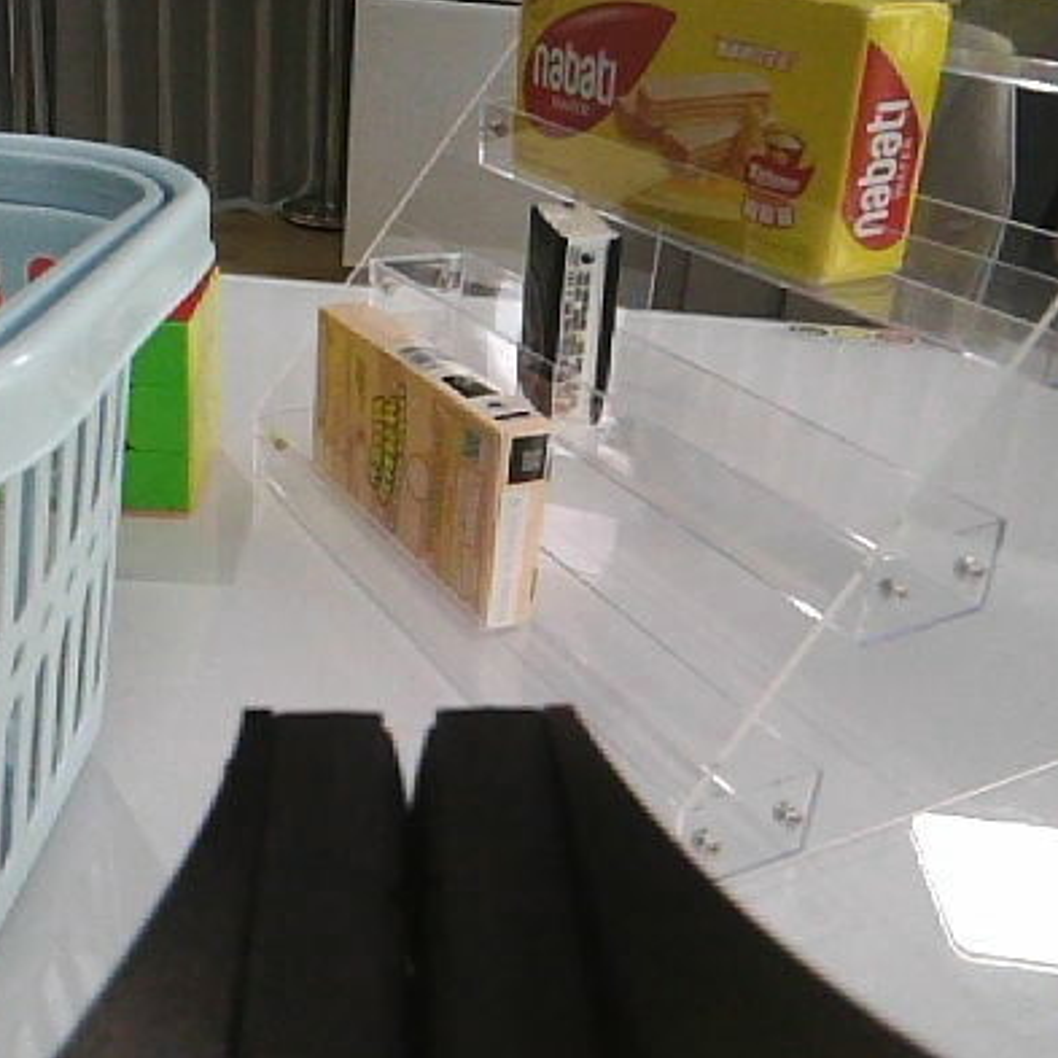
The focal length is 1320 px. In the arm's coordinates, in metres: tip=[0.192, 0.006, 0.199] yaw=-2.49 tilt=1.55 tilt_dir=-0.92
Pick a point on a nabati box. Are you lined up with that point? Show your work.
Nabati box: pixel (730, 63)
Where the gripper would land if it went straight down: (419, 814)
Error right in the picture ≈ 0.116 m
Error up in the picture ≈ 0.386 m
Picture right, in the arm's axes = (cos(yaw), sin(yaw)) = (cos(-2.49), sin(-2.49)) = (-0.795, -0.606)
Picture up, in the arm's axes = (-sin(yaw), cos(yaw)) = (0.606, -0.795)
Move = error right × picture right + error up × picture up = 0.116 × (-0.795, -0.606) + 0.386 × (0.606, -0.795) = (0.142, -0.377) m
Target = tip + move = (0.192, 0.006) + (0.142, -0.377) = (0.334, -0.371) m
Distance to move = √(0.142² + (-0.377)²) = 0.403 m
Lined up (within 0.02 m)? 0.403 ≥ 0.02, so no
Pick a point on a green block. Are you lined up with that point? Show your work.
Green block: pixel (173, 402)
Where the gripper would land if it went straight down: (419, 814)
Error right in the picture ≈ -0.089 m
Error up in the picture ≈ 0.425 m
Picture right, in the arm's axes = (cos(yaw), sin(yaw)) = (cos(-2.49), sin(-2.49)) = (-0.795, -0.606)
Picture up, in the arm's axes = (-sin(yaw), cos(yaw)) = (0.606, -0.795)
Move = error right × picture right + error up × picture up = -0.089 × (-0.795, -0.606) + 0.425 × (0.606, -0.795) = (0.328, -0.284) m
Target = tip + move = (0.192, 0.006) + (0.328, -0.284) = (0.520, -0.278) m
Distance to move = √(0.328² + (-0.284)²) = 0.434 m
Lined up (within 0.02 m)? 0.434 ≥ 0.02, so no
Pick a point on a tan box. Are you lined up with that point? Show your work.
Tan box: pixel (434, 456)
Where the gripper would land if it went straight down: (419, 814)
Error right in the picture ≈ 0.018 m
Error up in the picture ≈ 0.375 m
Picture right, in the arm's axes = (cos(yaw), sin(yaw)) = (cos(-2.49), sin(-2.49)) = (-0.795, -0.606)
Picture up, in the arm's axes = (-sin(yaw), cos(yaw)) = (0.606, -0.795)
Move = error right × picture right + error up × picture up = 0.018 × (-0.795, -0.606) + 0.375 × (0.606, -0.795) = (0.213, -0.309) m
Target = tip + move = (0.192, 0.006) + (0.213, -0.309) = (0.405, -0.303) m
Distance to move = √(0.213² + (-0.309)²) = 0.375 m
Lined up (within 0.02 m)? 0.375 ≥ 0.02, so no
